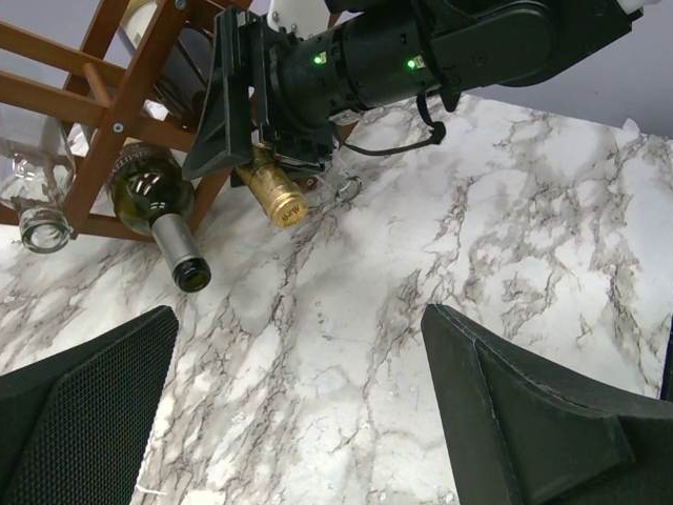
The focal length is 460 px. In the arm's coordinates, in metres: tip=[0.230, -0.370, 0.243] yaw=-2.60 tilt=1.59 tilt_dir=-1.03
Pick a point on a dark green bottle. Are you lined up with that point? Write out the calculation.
Dark green bottle: at (155, 201)
Where the gripper would land if lowered vertically: (339, 495)
Gap right in the image ≈ -0.145 m
Gap up in the image ≈ 0.209 m
Image right, in the arm's axes = (cos(yaw), sin(yaw)) = (cos(-2.60), sin(-2.60)) = (-0.857, -0.516)
Image up, in the arm's axes = (-sin(yaw), cos(yaw)) = (0.516, -0.857)
Move = gap right * image right + gap up * image up = -0.145 * (-0.857, -0.516) + 0.209 * (0.516, -0.857) = (0.232, -0.104) m
Target = tip + move = (0.230, -0.370) + (0.232, -0.104) = (0.462, -0.474) m
Length of the move = sqrt(0.232^2 + (-0.104)^2) = 0.254 m
Lined up (within 0.02 m)? 0.254 >= 0.02, so no
